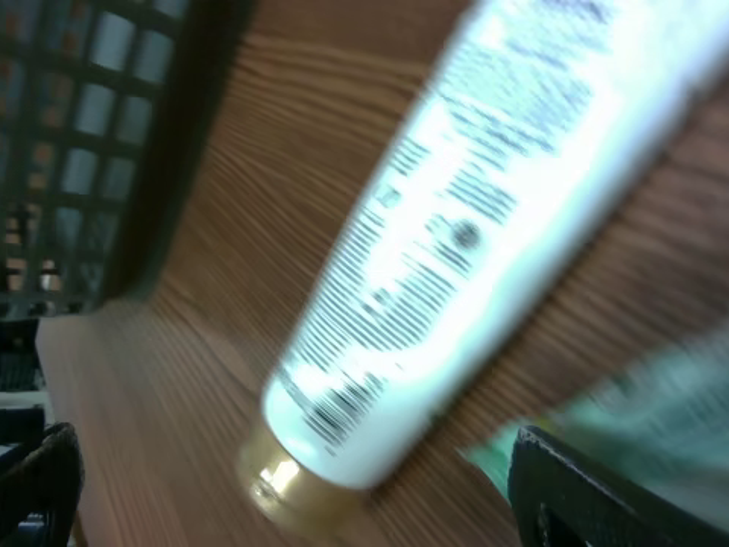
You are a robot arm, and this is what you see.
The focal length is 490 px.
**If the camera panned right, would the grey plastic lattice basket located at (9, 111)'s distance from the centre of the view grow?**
Yes

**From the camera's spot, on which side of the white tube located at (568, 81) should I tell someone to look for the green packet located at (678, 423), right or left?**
Right

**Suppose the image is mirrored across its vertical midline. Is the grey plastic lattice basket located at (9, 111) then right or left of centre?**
Right

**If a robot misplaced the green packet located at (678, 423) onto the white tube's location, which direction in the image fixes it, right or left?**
Right

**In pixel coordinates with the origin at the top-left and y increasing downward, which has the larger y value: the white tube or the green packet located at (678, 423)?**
The green packet

